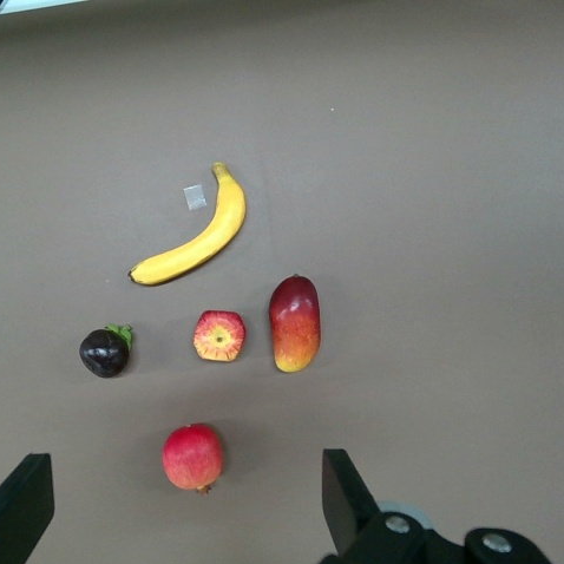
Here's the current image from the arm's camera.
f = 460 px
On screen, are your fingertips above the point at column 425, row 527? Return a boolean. true
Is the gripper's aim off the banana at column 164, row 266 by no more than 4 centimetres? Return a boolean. false
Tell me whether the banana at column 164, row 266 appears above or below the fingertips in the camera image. above
